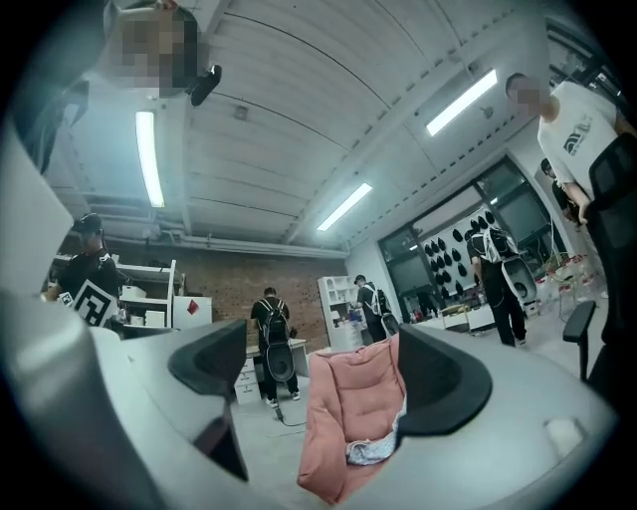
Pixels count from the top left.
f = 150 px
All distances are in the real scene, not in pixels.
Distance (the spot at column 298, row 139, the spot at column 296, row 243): 247.2 cm
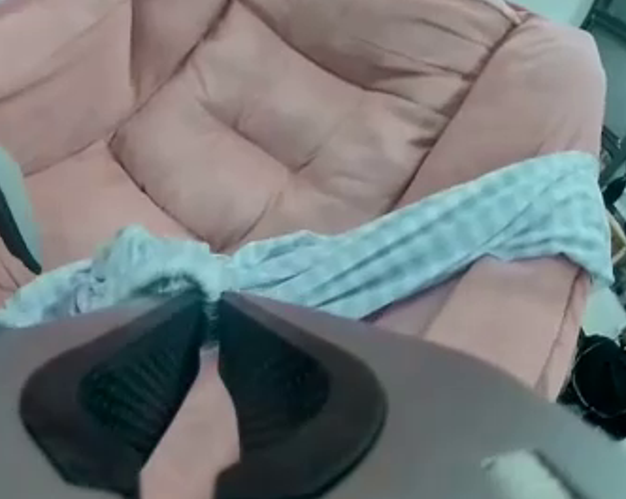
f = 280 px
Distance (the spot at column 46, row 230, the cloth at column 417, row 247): 35.9 cm
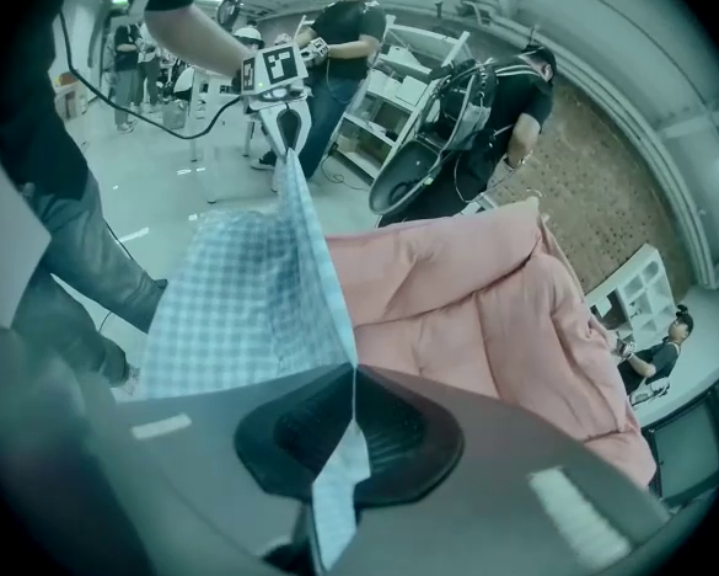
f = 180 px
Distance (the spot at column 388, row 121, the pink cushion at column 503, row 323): 269.9 cm
